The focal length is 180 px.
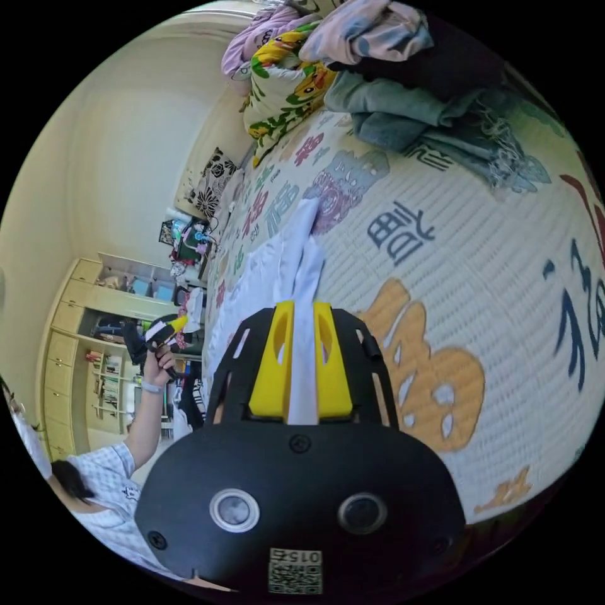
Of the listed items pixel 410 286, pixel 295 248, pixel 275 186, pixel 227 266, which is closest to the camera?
pixel 410 286

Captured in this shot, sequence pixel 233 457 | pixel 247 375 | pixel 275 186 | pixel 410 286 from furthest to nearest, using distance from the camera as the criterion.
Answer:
pixel 275 186 > pixel 410 286 > pixel 247 375 > pixel 233 457

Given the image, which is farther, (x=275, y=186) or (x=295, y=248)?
(x=275, y=186)

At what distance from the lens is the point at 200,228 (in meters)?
1.676

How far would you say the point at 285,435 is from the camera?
4.6cm

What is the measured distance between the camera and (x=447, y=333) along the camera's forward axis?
115 millimetres

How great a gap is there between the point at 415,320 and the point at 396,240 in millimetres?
87

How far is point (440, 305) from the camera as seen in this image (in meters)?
0.124

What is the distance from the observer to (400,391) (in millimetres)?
136

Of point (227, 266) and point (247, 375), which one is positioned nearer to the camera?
point (247, 375)

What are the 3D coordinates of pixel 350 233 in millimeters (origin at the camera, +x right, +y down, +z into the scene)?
(67, -100, 220)

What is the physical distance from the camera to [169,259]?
2170mm

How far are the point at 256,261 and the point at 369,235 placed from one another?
1.070 ft

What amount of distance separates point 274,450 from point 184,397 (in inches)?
36.98

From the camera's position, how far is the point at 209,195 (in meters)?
1.315

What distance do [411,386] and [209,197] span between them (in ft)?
6.143

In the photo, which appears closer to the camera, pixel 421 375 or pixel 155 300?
pixel 421 375

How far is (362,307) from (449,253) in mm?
104

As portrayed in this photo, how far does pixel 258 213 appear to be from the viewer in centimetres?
54.4

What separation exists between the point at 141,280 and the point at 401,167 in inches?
137.31

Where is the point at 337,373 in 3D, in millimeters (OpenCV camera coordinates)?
(16, 28, 72)

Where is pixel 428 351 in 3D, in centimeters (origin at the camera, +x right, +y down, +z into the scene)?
(11.0, 3.7, 12.5)

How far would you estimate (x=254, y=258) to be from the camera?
0.469m
